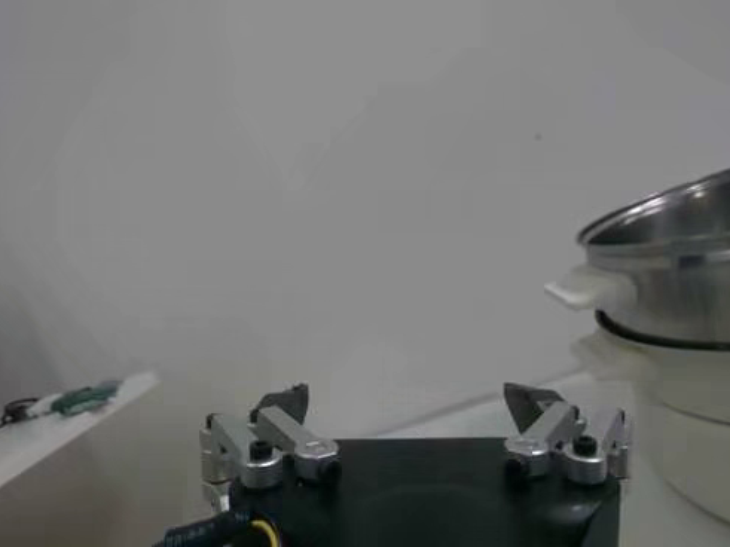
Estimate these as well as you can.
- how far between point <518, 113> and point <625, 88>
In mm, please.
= 138
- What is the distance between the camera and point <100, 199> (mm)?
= 732
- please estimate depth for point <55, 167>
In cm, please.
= 73.3
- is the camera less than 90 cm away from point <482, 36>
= yes
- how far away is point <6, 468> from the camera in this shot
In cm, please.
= 42.7
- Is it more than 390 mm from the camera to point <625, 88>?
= yes
